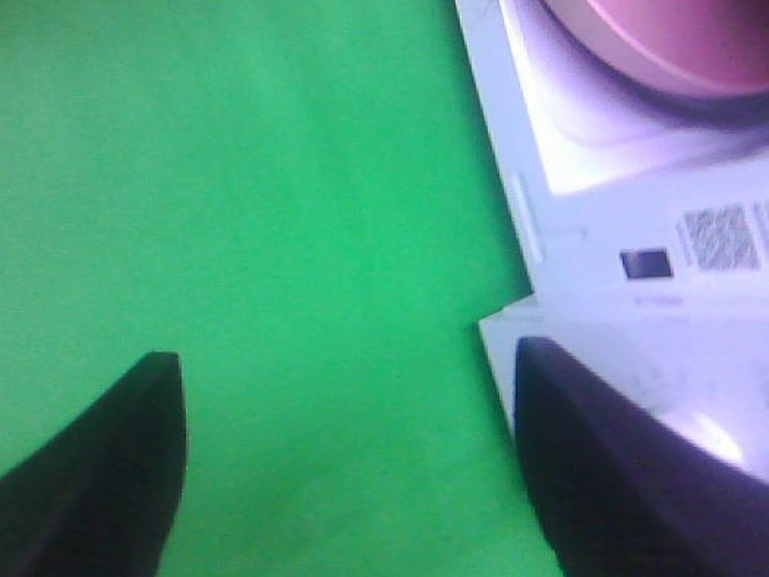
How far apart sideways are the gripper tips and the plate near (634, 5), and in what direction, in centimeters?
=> 13.1 right
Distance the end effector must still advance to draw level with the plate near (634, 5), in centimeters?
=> 22.4
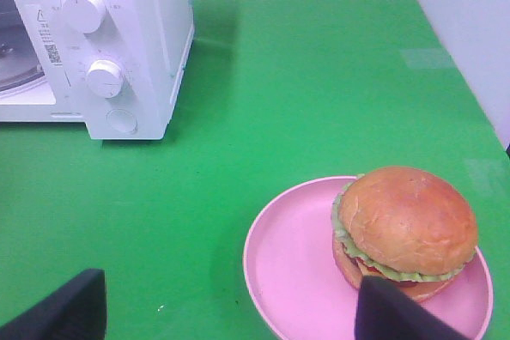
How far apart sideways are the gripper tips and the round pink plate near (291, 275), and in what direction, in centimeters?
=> 5.7 right
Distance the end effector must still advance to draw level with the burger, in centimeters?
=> 18.9
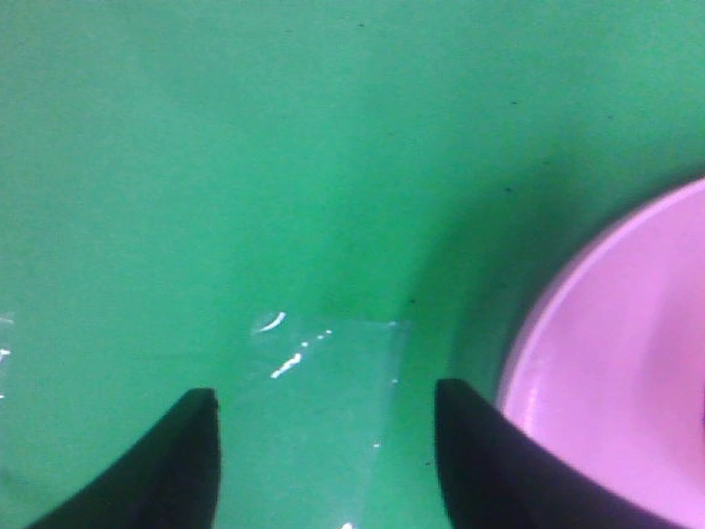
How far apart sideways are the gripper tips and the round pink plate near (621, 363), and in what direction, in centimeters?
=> 11.1 right
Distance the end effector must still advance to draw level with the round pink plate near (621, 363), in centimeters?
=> 8.9
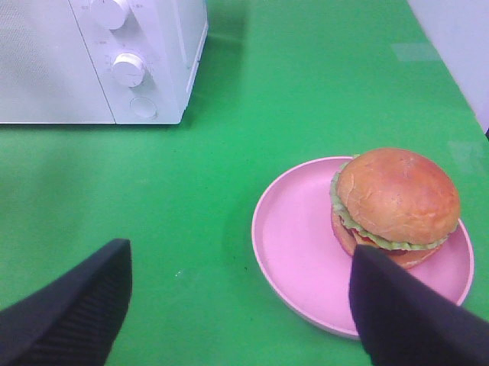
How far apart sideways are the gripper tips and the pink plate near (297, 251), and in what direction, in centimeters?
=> 5.9 right
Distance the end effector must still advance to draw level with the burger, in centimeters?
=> 18.8
